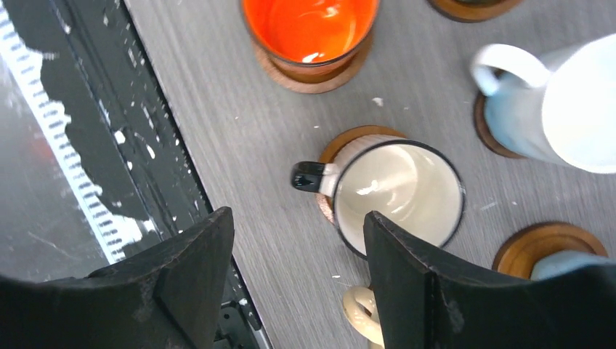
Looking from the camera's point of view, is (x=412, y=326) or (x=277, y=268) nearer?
(x=412, y=326)

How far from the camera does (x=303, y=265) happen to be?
13.19 inches

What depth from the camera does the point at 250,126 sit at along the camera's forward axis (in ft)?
1.008

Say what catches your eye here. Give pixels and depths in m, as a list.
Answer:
- light blue cup [553, 102]: 0.203 m
- darker coaster [482, 127]: 0.291 m

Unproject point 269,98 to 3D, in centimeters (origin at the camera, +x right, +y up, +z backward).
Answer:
(-3.3, 7.6, -30.1)

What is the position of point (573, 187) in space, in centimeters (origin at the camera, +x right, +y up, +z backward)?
(26.6, -0.9, -30.6)

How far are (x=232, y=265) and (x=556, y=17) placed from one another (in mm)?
389

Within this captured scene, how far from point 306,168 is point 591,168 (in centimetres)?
19.2

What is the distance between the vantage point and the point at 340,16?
274 mm

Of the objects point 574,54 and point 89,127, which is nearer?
point 574,54

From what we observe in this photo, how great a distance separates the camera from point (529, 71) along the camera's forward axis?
20.5cm

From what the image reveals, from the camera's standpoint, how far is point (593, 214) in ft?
1.022

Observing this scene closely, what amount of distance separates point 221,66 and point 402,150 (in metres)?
0.185

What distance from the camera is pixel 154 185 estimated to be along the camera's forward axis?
322mm

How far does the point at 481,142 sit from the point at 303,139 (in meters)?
0.172

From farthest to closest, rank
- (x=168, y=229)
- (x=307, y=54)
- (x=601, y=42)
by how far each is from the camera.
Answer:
(x=168, y=229), (x=307, y=54), (x=601, y=42)

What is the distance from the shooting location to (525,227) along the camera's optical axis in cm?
31.5

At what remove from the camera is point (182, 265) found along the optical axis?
0.290 feet
